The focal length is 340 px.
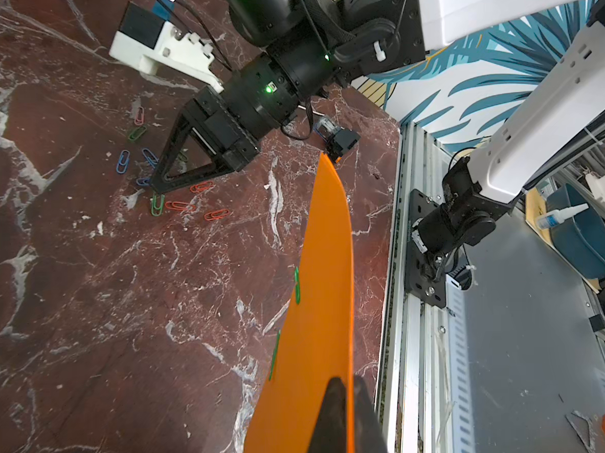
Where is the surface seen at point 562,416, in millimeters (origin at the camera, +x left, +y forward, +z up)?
(-393, 498, -268)

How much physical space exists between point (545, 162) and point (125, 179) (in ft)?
1.49

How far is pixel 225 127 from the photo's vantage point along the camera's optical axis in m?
0.29

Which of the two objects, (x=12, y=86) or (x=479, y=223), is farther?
(x=479, y=223)

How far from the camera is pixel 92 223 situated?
0.33 m

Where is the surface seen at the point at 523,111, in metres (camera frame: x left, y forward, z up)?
(-0.252, 0.354, 0.122)

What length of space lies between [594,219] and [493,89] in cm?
50.1

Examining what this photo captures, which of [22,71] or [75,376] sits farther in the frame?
[22,71]

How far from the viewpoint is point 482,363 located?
0.47 meters

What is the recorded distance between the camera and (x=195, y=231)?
0.37 metres

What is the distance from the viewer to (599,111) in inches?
11.83

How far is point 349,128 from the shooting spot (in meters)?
0.60

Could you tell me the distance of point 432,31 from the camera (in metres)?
0.26

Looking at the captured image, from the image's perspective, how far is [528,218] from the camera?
0.77 meters

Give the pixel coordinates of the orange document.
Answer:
[311,314]

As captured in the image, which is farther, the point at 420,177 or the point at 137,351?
the point at 420,177

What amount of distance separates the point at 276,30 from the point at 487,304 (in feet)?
1.65

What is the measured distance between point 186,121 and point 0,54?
0.692 feet
